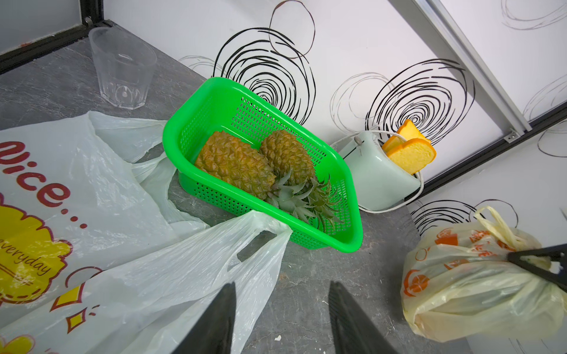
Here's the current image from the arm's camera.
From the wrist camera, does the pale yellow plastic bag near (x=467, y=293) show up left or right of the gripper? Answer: right
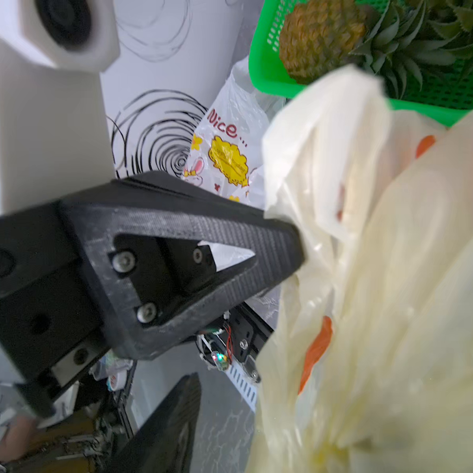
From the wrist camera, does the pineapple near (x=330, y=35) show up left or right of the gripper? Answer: right
